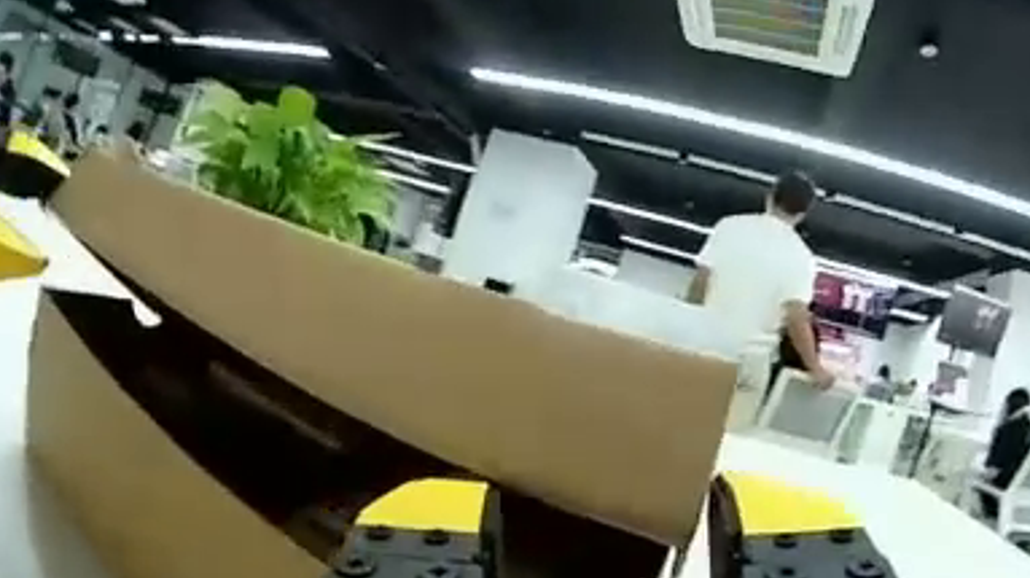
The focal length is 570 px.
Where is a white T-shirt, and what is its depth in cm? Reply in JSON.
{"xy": [754, 254], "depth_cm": 228.9}
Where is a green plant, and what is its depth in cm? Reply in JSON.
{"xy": [278, 159], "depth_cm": 70.1}
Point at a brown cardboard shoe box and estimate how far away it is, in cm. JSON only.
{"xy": [313, 375], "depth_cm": 11.6}
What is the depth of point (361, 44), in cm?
456.5
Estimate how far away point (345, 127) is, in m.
5.133
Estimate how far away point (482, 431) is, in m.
0.103
